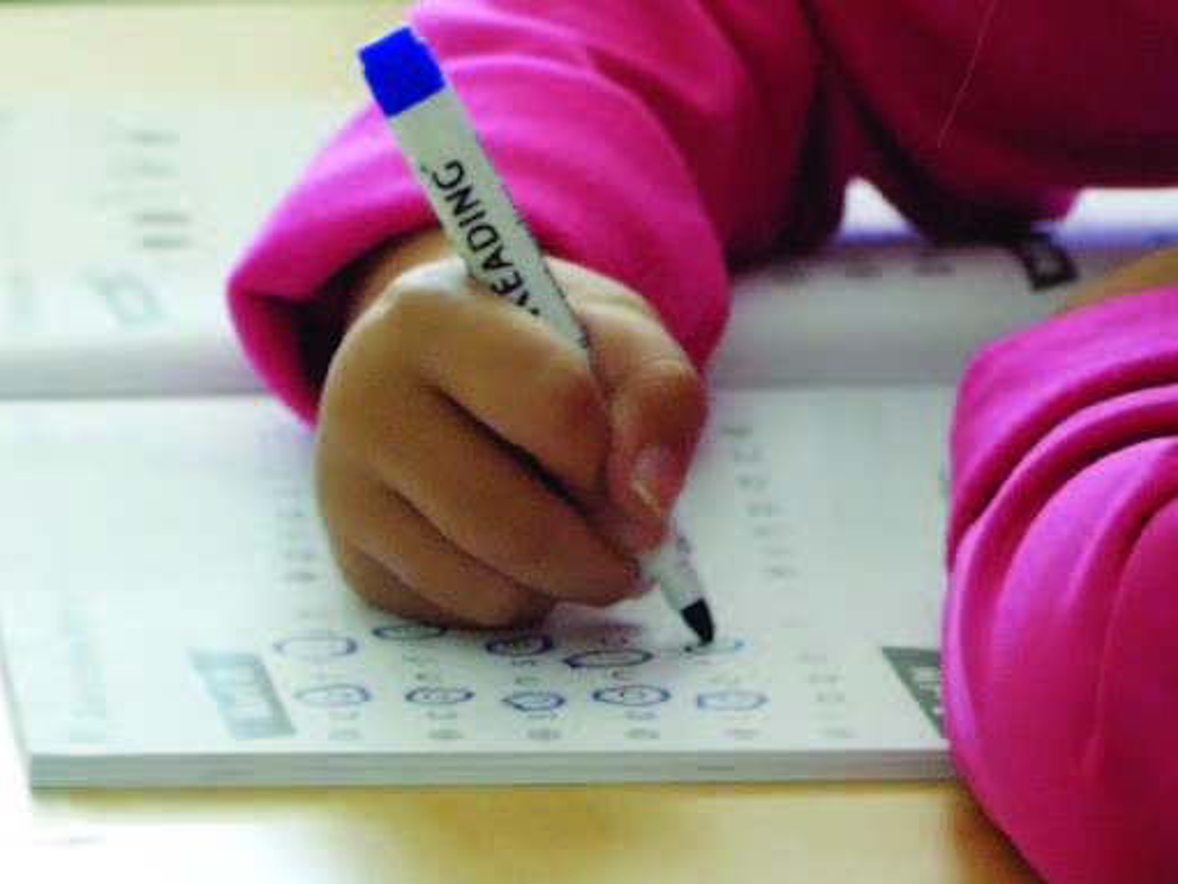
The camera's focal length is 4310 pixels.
The 3D distance between the point at (523, 155) and the marker located at (493, 241) comes to 10.8 cm.
Looking through the camera, the point at (1008, 105) is about 105.5 cm away.
In camera coordinates, the point at (523, 155) has a depth of 96.1 cm.
